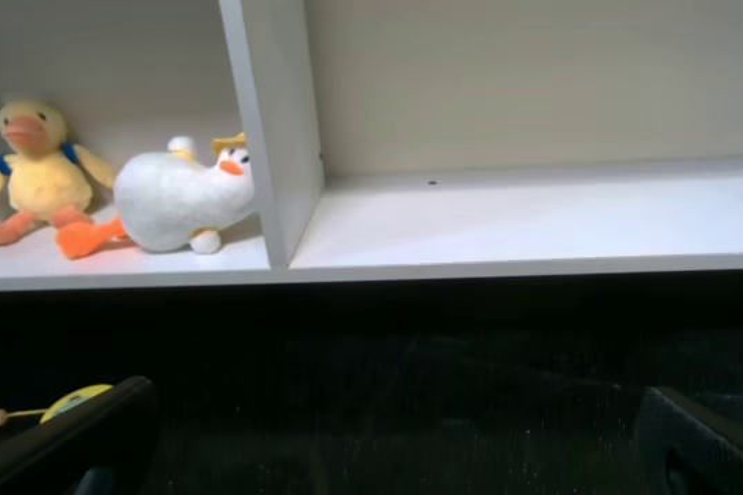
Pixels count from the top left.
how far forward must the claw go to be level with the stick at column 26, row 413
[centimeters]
That'd be 15.8 centimeters.
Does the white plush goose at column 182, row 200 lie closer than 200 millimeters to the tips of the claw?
No
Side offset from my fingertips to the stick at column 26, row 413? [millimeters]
261 millimeters to the left to line up with the stick at column 26, row 413.
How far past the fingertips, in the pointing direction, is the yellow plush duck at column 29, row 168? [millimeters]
Roughly 313 millimeters ahead of the tips.
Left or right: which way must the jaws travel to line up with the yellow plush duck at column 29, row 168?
Pretty sure it's left.
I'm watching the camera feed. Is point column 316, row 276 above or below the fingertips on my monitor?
In the camera image, point column 316, row 276 is above the fingertips.
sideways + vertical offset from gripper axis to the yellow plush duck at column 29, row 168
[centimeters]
Aligning the claw with the yellow plush duck at column 29, row 168 in the tool frame takes 31.8 centimeters to the left and 5.2 centimeters down.
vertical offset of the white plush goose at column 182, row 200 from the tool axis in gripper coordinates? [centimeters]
The gripper's vertical error to the white plush goose at column 182, row 200, expressed in its own frame, is 4.9 centimeters down.
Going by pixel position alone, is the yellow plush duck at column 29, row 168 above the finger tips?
Yes.
